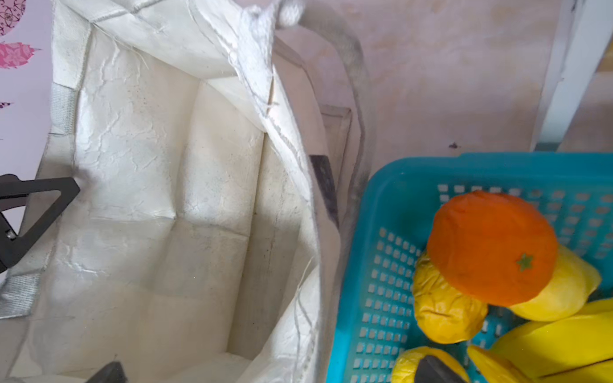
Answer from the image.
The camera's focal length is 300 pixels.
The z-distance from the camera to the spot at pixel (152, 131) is 28 cm.
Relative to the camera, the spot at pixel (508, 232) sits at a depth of 19 cm.
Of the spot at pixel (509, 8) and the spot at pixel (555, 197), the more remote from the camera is the spot at pixel (509, 8).
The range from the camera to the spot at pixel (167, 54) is 26 cm.
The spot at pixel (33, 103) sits 47 cm from the camera.
